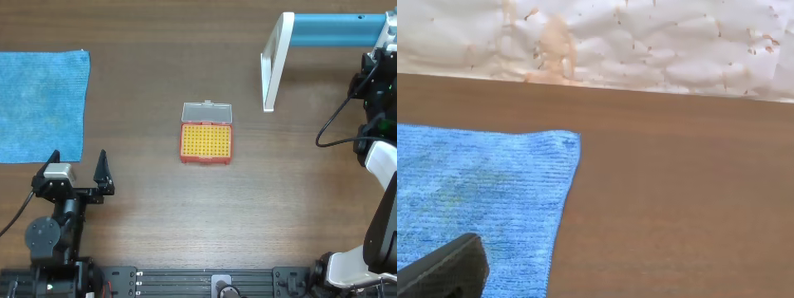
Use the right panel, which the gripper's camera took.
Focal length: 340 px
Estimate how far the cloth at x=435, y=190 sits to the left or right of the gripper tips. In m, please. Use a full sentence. The arm's lateral step to align the jaws with the cloth at x=435, y=190 is 0.216 m left.
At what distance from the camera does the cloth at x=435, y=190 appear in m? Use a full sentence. The cloth at x=435, y=190 has a depth from the camera of 0.342 m.
